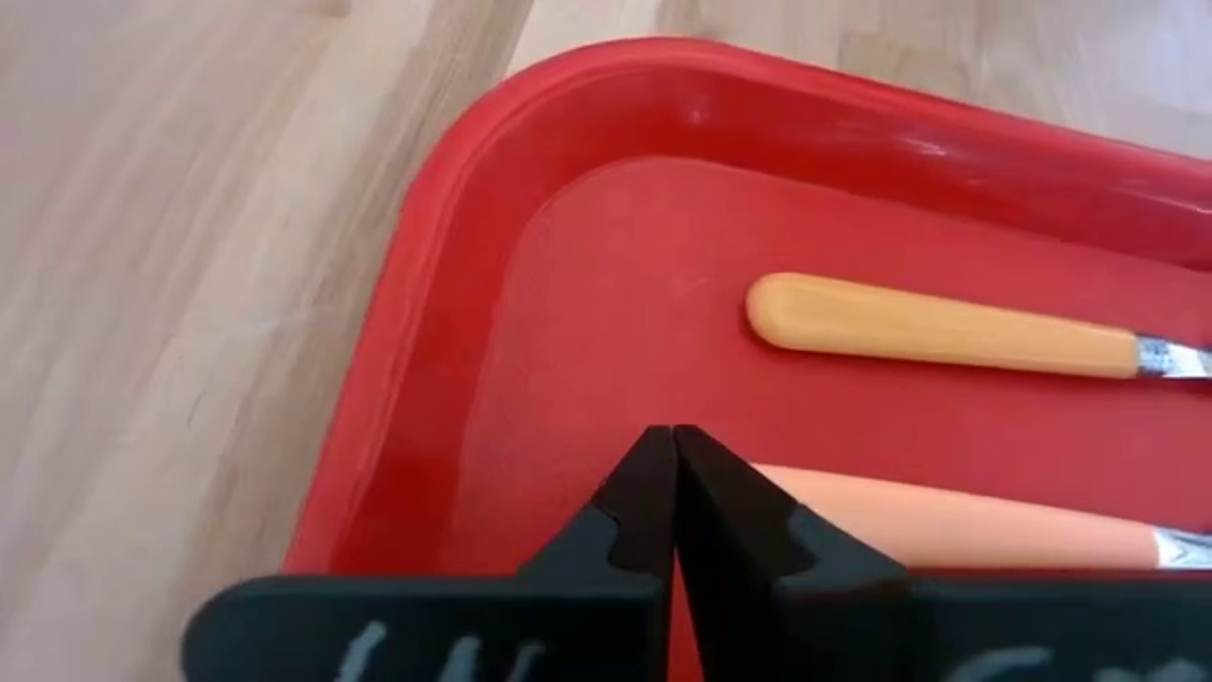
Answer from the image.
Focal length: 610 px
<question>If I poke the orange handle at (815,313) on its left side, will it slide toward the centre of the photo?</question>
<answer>no</answer>
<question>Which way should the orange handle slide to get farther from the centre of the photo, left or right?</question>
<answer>right</answer>
